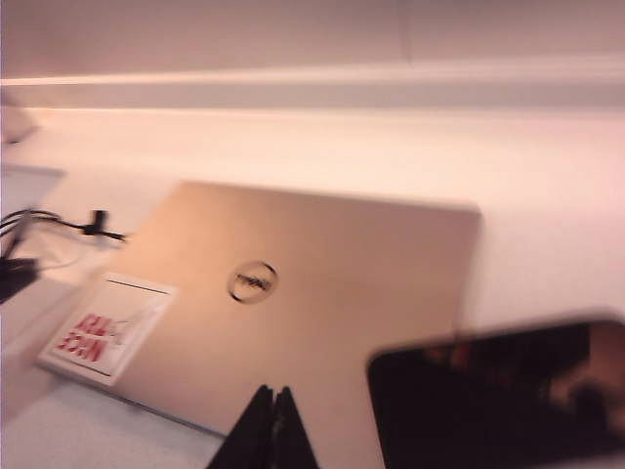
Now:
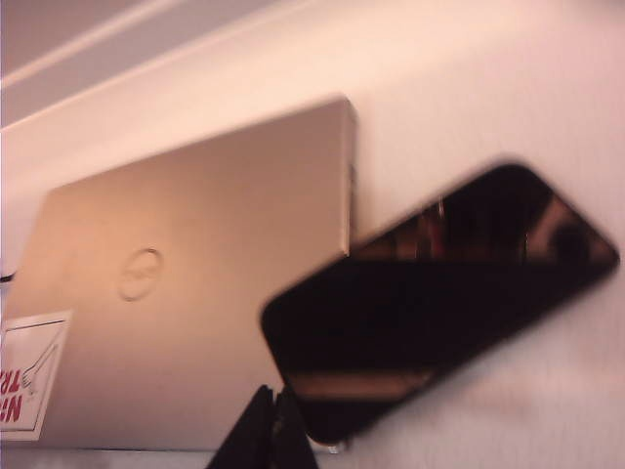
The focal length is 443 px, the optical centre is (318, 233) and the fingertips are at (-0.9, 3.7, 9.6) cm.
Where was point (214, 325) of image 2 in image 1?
[312, 353]
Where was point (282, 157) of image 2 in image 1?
[411, 239]
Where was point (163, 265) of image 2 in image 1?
[277, 283]
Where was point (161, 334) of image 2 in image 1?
[260, 340]
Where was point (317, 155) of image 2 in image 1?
[445, 250]
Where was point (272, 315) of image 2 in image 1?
[379, 367]
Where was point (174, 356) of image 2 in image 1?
[267, 363]
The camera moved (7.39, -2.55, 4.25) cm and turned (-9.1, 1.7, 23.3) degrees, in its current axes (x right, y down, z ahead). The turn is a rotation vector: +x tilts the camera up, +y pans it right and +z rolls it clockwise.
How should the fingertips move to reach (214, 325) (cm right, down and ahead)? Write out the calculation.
Match in image 1: (312, 353)
Lens distortion: small
Without the rotation = (312, 353) rotated by (9.1, -1.7, -23.3) degrees = (332, 277)
Shift in x = 332 - 214 = 118 px
Pixels from centre = 332 - 318 = 14 px
Depth = (focal length × move right - pixels from centre × move ahead) / shift = (443 × 7.39 - 14 × 4.25) / 118 = (3273.77 - 59.5) / 118 = 3214.27 / 118 = 27.2 cm
Right of the camera = (x - centre x) × depth / focal length = (214 - 318) × 27.2 / 443 = -6.4 cm
Down from the camera = (y - centre y) × depth / focal length = (325 - 233) × 27.2 / 443 = 5.6 cm
From the fingertips = (right, down, depth) - fingertips = (-6.4, 5.6, 27.2) - (-0.9, 3.7, 9.6) = (-5.5, 1.9, 17.6) cm
Between the fingers? no
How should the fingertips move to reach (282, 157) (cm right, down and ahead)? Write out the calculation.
Match in image 1: (411, 239)
Lens distortion: small
Without the rotation = (411, 239) rotated by (9.1, -1.7, -23.3) degrees = (380, 135)
Shift in x = 380 - 282 = 98 px
Pixels from centre = 380 - 318 = 62 px
Depth = (focal length × move right - pixels from centre × move ahead) / shift = (443 × 7.39 - 62 × 4.25) / 98 = (3273.77 - 263.5) / 98 = 3010.27 / 98 = 30.7 cm
Right of the camera = (x - centre x) × depth / focal length = (282 - 318) × 30.7 / 443 = -2.5 cm
Down from the camera = (y - centre y) × depth / focal length = (157 - 233) × 30.7 / 443 = -5.3 cm
From the fingertips = (right, down, depth) - fingertips = (-2.5, -5.3, 30.7) - (-0.9, 3.7, 9.6) = (-1.6, -9.0, 21.1) cm
Between the fingers? no
